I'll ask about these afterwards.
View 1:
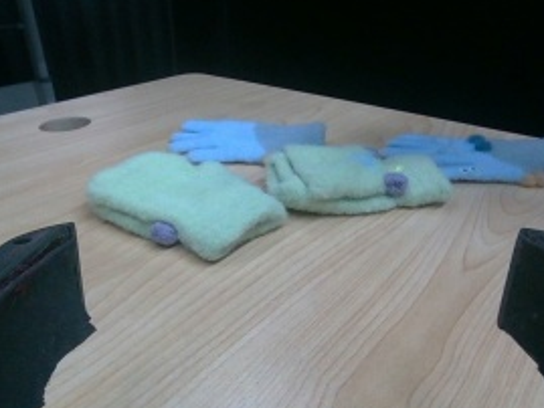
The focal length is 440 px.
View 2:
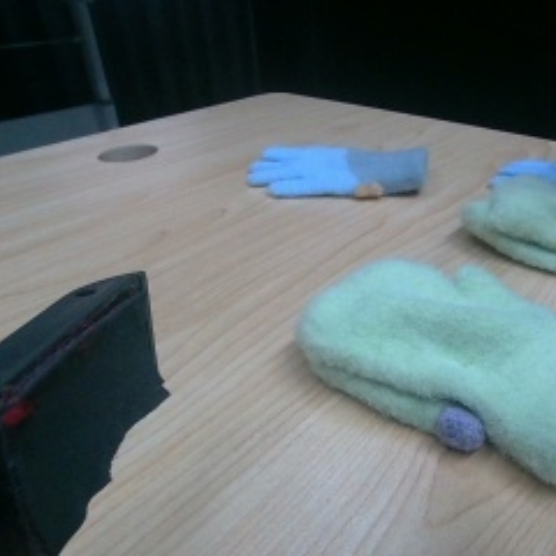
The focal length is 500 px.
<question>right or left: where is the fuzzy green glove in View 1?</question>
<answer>Left.</answer>
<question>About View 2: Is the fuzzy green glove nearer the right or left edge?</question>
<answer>Right.</answer>
